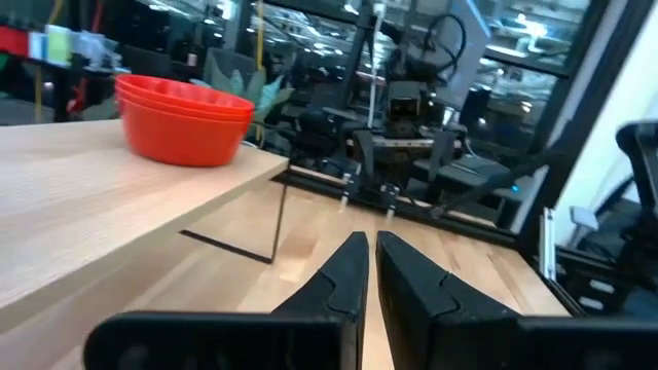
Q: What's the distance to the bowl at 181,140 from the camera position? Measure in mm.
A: 284
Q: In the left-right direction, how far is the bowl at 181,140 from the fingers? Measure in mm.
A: left: 140
